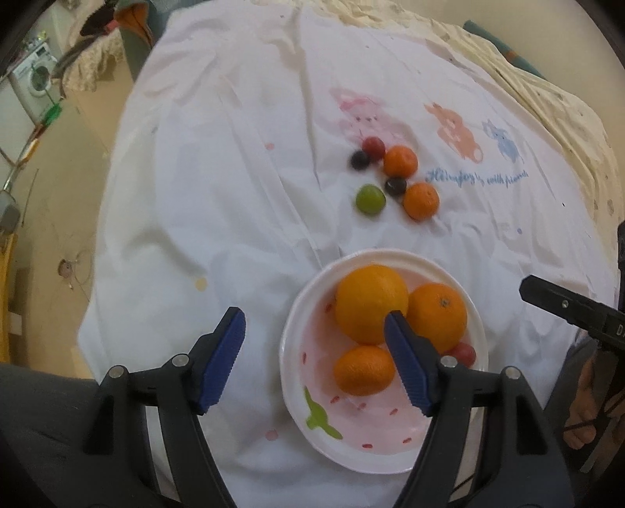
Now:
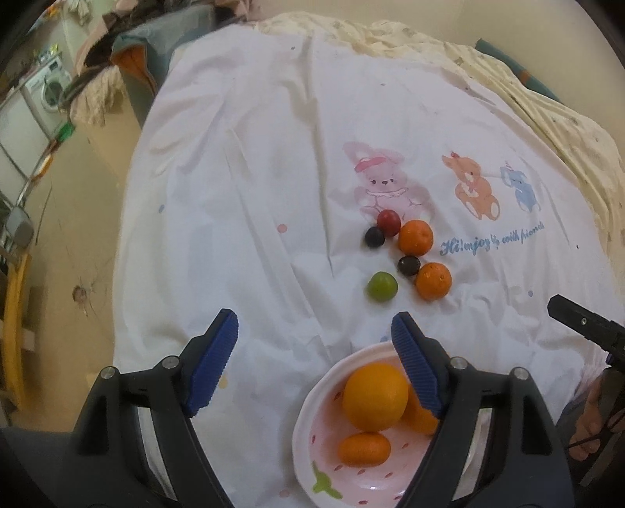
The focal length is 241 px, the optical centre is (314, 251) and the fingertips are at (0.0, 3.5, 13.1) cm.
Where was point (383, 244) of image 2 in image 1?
[369, 166]
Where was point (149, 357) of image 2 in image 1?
[127, 270]
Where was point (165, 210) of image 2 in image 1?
[158, 131]
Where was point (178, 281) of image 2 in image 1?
[164, 186]
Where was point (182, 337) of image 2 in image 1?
[163, 238]
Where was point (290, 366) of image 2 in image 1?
[277, 269]
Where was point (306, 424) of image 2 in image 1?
[295, 340]
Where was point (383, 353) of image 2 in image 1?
[374, 260]
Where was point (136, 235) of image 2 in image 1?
[125, 161]
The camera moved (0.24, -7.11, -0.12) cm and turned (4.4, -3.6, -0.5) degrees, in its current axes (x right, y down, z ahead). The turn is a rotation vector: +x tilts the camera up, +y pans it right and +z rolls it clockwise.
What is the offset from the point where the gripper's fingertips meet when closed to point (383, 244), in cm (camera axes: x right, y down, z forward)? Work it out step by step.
Match in image 1: (369, 166)
Lens distortion: too large to triangulate
Estimated depth ~ 27.9 cm
Right of the camera ~ 8.2 cm
Down from the camera ~ -0.8 cm
Offset = (right, down, depth) - fingertips = (8.2, -0.8, 27.9) - (0.0, 3.5, 13.1) = (8.2, -4.3, 14.8) cm
Between the fingers? no
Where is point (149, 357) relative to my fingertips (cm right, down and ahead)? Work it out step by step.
Match in image 1: (127, 270)
Lens distortion: too large to triangulate
Estimated depth ~ 17.0 cm
Right of the camera ~ -15.4 cm
Down from the camera ~ 9.9 cm
Offset = (right, down, depth) - fingertips = (-15.4, 9.9, 17.0) - (0.0, 3.5, 13.1) = (-15.4, 6.4, 3.9) cm
Between the fingers? no
